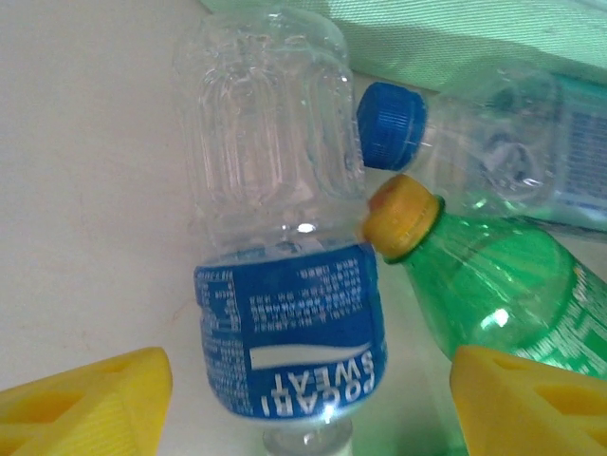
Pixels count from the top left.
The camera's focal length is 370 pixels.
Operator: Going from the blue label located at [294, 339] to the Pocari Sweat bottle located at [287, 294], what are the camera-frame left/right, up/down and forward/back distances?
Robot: Left by 0.2 cm; up by 1.2 cm; forward by 0.0 cm.
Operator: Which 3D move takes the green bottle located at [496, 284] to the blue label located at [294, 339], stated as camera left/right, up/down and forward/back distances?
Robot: Left by 7.0 cm; down by 1.1 cm; back by 2.5 cm.
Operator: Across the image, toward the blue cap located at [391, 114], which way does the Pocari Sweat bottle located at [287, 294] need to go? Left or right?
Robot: Right.
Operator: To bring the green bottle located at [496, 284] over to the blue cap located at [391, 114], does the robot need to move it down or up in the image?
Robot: Up.
